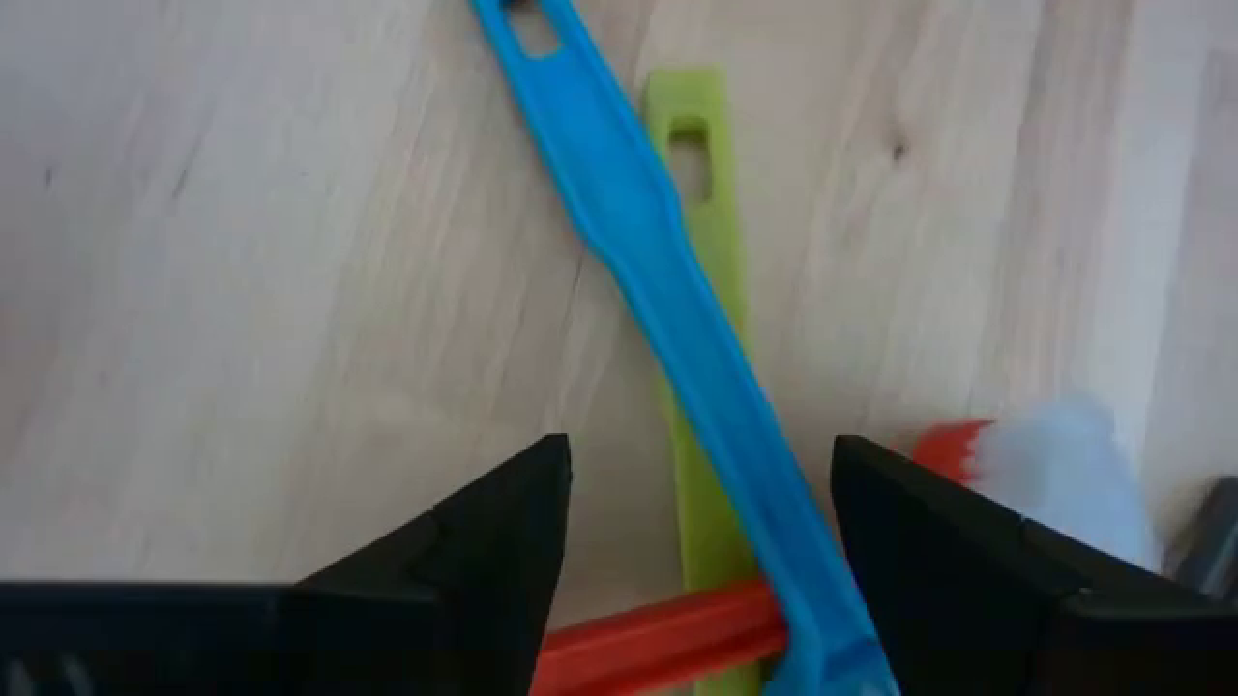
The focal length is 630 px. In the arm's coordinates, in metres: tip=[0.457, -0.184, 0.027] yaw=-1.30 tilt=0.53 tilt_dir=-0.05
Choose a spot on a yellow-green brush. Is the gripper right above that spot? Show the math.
Yellow-green brush: pixel (708, 511)
Where the gripper would land: (652, 461)
Offset right in the image ≈ 0.011 m
Offset up in the image ≈ -0.009 m
Image right, in the arm's axes = (cos(yaw), sin(yaw)) = (cos(-1.30), sin(-1.30)) = (0.267, -0.964)
Image up, in the arm's axes = (-sin(yaw), cos(yaw)) = (0.964, 0.267)
Move = offset right · image right + offset up · image up = 0.011 · (0.267, -0.964) + (-0.009) · (0.964, 0.267) = (-0.006, -0.013) m
New position = tip + move = (0.457, -0.184) + (-0.006, -0.013) = (0.451, -0.197) m
Length of the move = √((-0.006)² + (-0.013)²) = 0.014 m
Lined up (within 0.02 m)? 0.014 < 0.02, so yes
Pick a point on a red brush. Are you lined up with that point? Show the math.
Red brush: pixel (648, 638)
Where the gripper would land: (652, 461)
Offset right in the image ≈ -0.003 m
Offset up in the image ≈ -0.031 m
Image right, in the arm's axes = (cos(yaw), sin(yaw)) = (cos(-1.30), sin(-1.30)) = (0.267, -0.964)
Image up, in the arm's axes = (-sin(yaw), cos(yaw)) = (0.964, 0.267)
Move = offset right · image right + offset up · image up = -0.003 · (0.267, -0.964) + (-0.031) · (0.964, 0.267) = (-0.031, -0.005) m
New position = tip + move = (0.457, -0.184) + (-0.031, -0.005) = (0.426, -0.189) m
Length of the move = √((-0.031)² + (-0.005)²) = 0.031 m
Lined up (within 0.02 m)? 0.031 ≥ 0.02, so no
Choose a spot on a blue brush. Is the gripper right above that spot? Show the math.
Blue brush: pixel (658, 290)
Where the gripper would land: (652, 461)
Offset right in the image ≈ -0.001 m
Offset up in the image ≈ 0.035 m
Image right, in the arm's axes = (cos(yaw), sin(yaw)) = (cos(-1.30), sin(-1.30)) = (0.267, -0.964)
Image up, in the arm's axes = (-sin(yaw), cos(yaw)) = (0.964, 0.267)
Move = offset right · image right + offset up · image up = -0.001 · (0.267, -0.964) + 0.035 · (0.964, 0.267) = (0.033, 0.010) m
New position = tip + move = (0.457, -0.184) + (0.033, 0.010) = (0.490, -0.174) m
Length of the move = √(0.033² + 0.010²) = 0.034 m
Lined up (within 0.02 m)? 0.034 ≥ 0.02, so no
